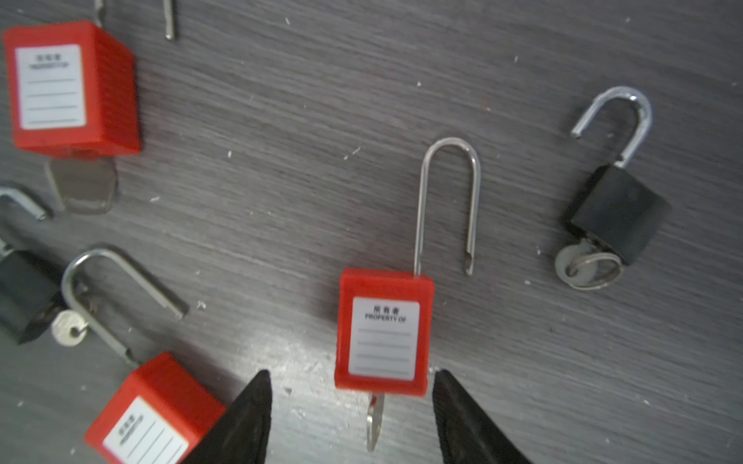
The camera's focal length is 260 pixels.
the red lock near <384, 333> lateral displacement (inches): right: 0.5
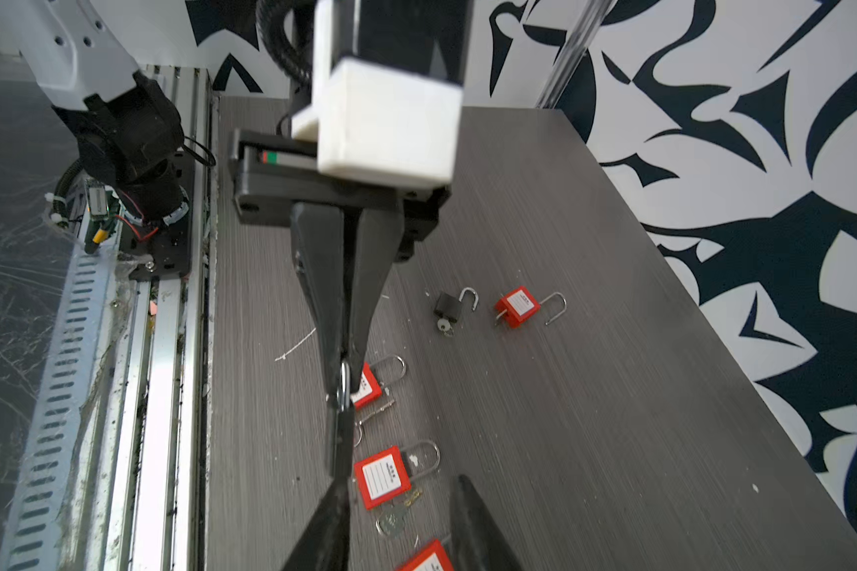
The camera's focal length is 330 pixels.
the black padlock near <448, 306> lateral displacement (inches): right: 2.4
